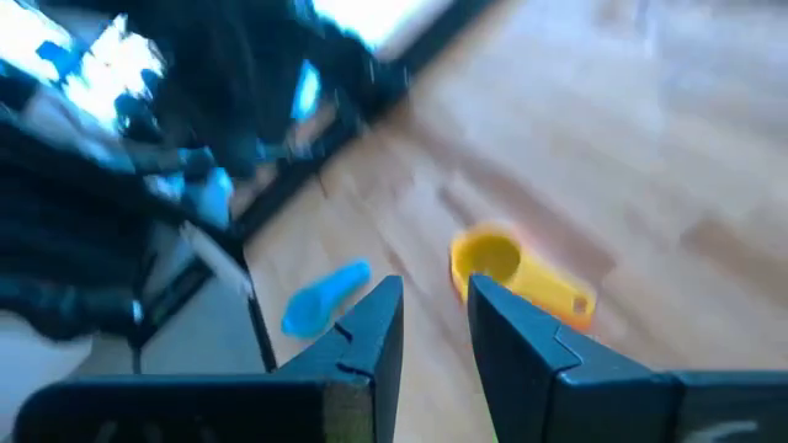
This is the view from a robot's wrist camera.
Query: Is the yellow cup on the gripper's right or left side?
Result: right
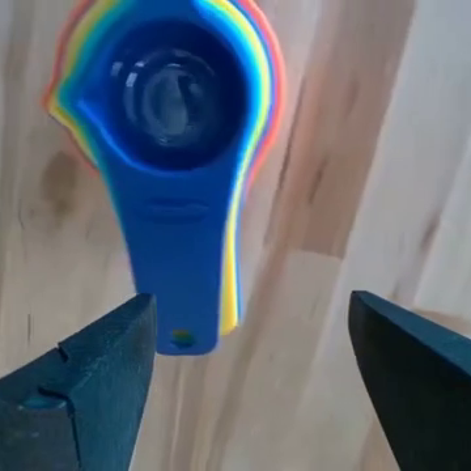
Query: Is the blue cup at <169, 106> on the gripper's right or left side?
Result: left
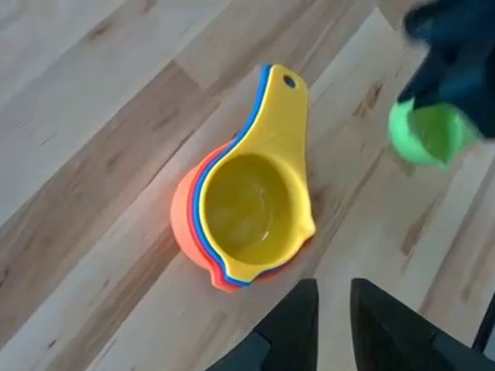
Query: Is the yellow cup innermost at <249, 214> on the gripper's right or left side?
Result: left
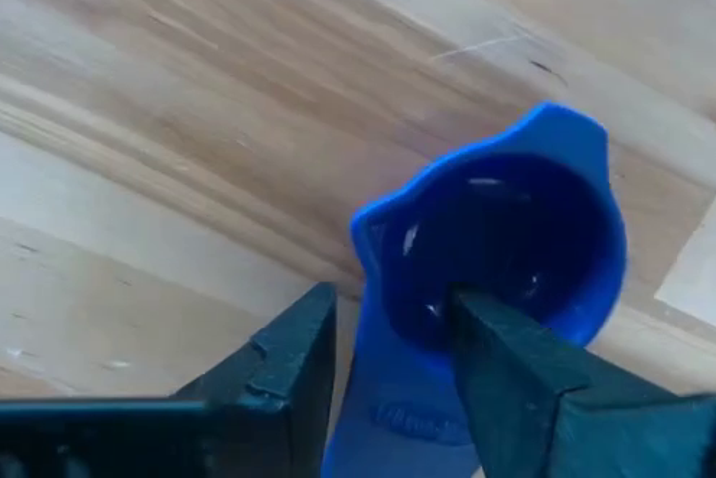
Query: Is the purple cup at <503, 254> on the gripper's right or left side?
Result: right
